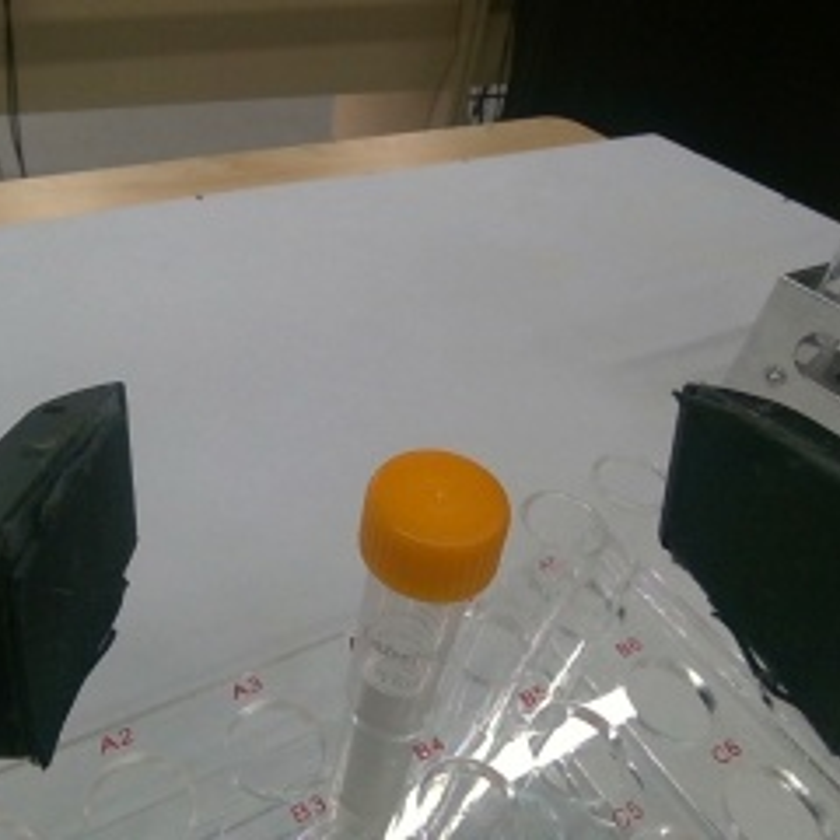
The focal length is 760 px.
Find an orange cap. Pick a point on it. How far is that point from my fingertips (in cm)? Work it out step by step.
Where the fingertips would meet: pixel (389, 433), depth ≈ 11.2 cm
Orange cap: pixel (439, 516), depth ≈ 10.7 cm
Forward = object depth − fingertip depth = 10.7 − 11.2 = -0.5 cm
Right of the fingertips ≈ 0.7 cm
Down from the fingertips ≈ 1.2 cm
Distance = √(forward² + right² + down²) = √((-0.5)² + 0.7² + 1.2²) = 1.5 cm
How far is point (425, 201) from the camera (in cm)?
48.4
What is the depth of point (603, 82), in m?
1.361
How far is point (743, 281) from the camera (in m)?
0.437
